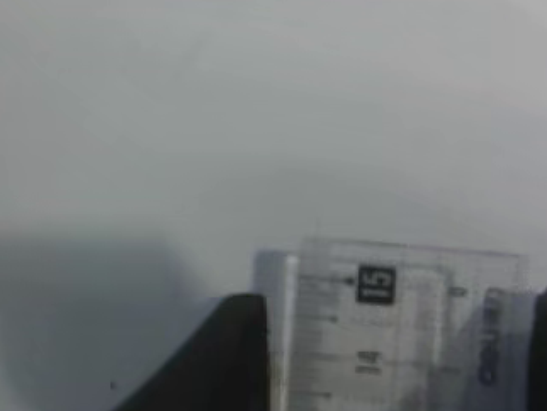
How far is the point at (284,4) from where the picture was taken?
It's 0.127 metres away.

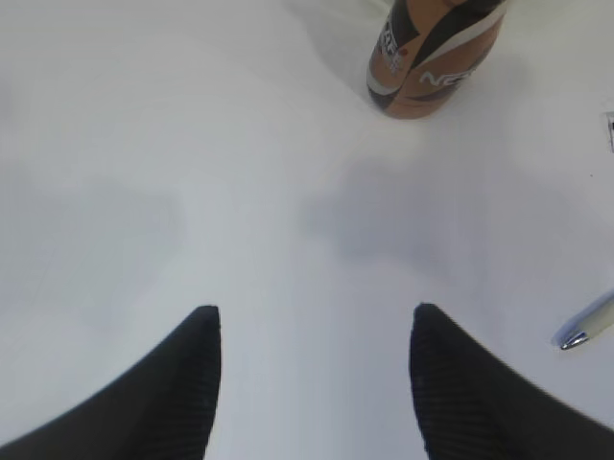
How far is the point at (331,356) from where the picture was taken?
It's 0.290 metres away.

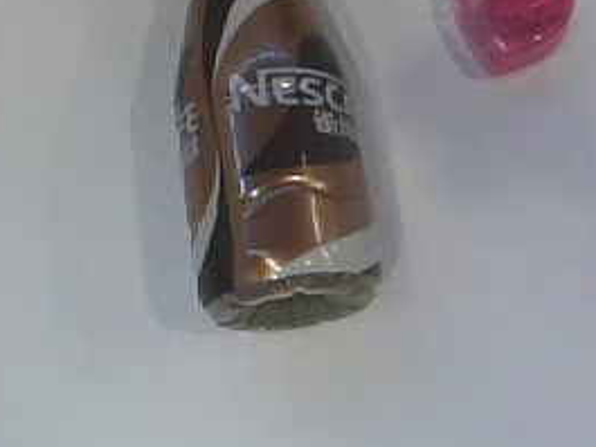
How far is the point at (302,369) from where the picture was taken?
It's 0.377 metres away.

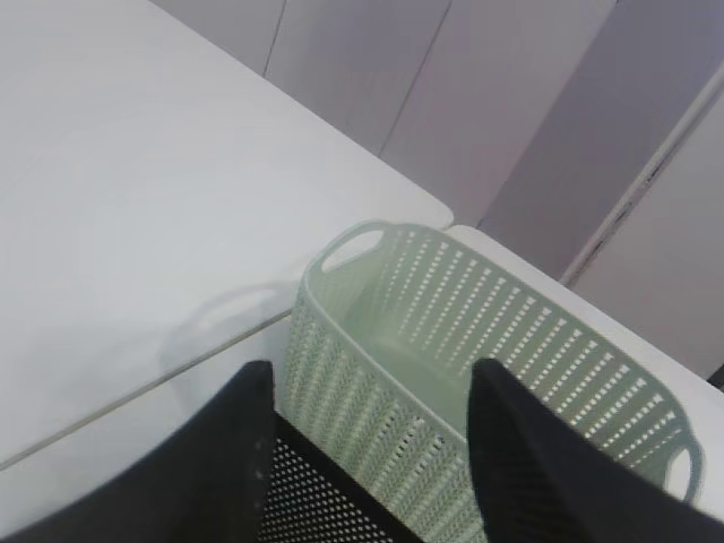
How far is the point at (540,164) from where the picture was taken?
It's 1.510 metres away.

